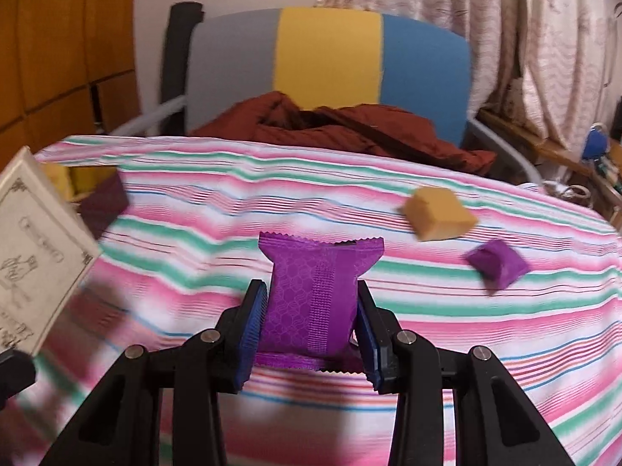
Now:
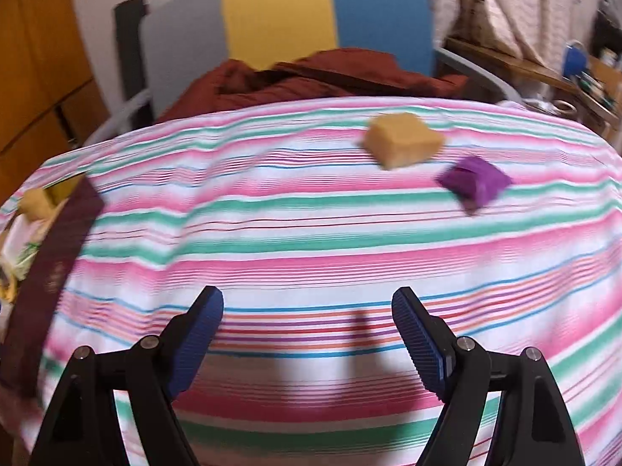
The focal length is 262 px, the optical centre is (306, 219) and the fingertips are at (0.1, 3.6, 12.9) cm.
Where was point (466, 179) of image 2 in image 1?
[491, 261]
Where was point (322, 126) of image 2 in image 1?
[363, 184]
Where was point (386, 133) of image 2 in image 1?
[428, 206]
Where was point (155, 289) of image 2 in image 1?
[178, 313]
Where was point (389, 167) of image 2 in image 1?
[424, 239]
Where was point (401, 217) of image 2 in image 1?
[430, 289]
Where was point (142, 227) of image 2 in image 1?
[170, 243]
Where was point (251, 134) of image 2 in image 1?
[294, 176]
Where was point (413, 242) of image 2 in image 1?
[438, 314]
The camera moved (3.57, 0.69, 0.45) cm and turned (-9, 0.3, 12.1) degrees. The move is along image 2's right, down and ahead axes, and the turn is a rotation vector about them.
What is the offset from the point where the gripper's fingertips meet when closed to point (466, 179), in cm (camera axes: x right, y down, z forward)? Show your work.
Match in image 1: (491, 261)
Lens distortion: too large to triangulate
Estimated depth ≈ 19.9 cm
Right of the camera ≈ 14.2 cm
Down from the camera ≈ -3.5 cm
Offset = (right, down, depth) - fingertips = (14.2, -3.5, 19.9) - (0.1, 3.6, 12.9) = (14.1, -7.1, 7.0) cm
Is that point where the fingertips would close? no
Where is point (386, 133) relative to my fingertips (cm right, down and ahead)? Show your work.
Match in image 1: (428, 206)
Lens distortion: too large to triangulate
Estimated depth ≈ 23.3 cm
Right of the camera ≈ 7.7 cm
Down from the camera ≈ -8.3 cm
Offset = (right, down, depth) - fingertips = (7.7, -8.3, 23.3) - (0.1, 3.6, 12.9) = (7.6, -11.9, 10.4) cm
Is that point where the fingertips would close? no
